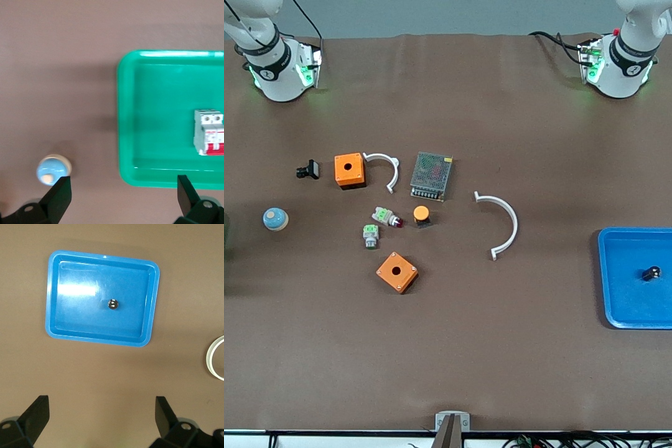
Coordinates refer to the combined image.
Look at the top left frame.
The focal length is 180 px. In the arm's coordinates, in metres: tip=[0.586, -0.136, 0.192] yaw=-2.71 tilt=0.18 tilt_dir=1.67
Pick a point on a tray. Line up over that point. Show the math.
Tray: at (162, 116)
Where the gripper would land: (135, 115)
Offset right in the picture ≈ 0.053 m
Offset up in the picture ≈ -0.002 m
Picture right, in the arm's axes = (cos(yaw), sin(yaw)) = (cos(-2.71), sin(-2.71)) = (-0.908, -0.418)
Picture up, in the arm's axes = (-sin(yaw), cos(yaw)) = (0.418, -0.908)
Move = offset right × picture right + offset up × picture up = 0.053 × (-0.908, -0.418) + (-0.002) × (0.418, -0.908) = (-0.049, -0.020) m
Goal = tip + move = (0.586, -0.136) + (-0.049, -0.020) = (0.537, -0.156) m
Distance to move = √((-0.049)² + (-0.020)²) = 0.053 m
Lined up before the move (within 0.02 m)? 0.053 ≥ 0.02, so no
